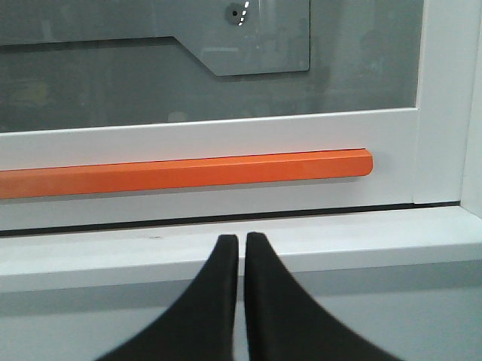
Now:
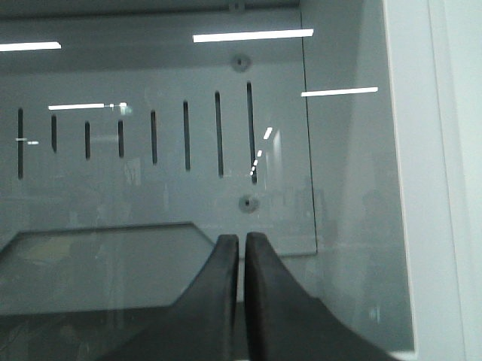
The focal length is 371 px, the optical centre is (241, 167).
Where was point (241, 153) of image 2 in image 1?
out of view
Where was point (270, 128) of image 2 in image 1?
out of view
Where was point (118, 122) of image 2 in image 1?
out of view
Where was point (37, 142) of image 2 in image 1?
out of view
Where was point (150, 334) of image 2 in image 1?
on the gripper
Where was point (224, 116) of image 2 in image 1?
out of view
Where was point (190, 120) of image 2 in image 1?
out of view
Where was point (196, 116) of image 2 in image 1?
out of view
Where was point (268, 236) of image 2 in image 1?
[258, 57]
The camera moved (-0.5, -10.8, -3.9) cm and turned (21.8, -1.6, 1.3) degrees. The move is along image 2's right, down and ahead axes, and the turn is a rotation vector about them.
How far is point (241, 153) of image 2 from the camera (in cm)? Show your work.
Same point in image 1: out of view, so can't triangulate
Depth ≈ 110.8 cm
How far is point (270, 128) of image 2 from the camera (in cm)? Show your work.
Same point in image 1: out of view, so can't triangulate
Depth ≈ 113.6 cm
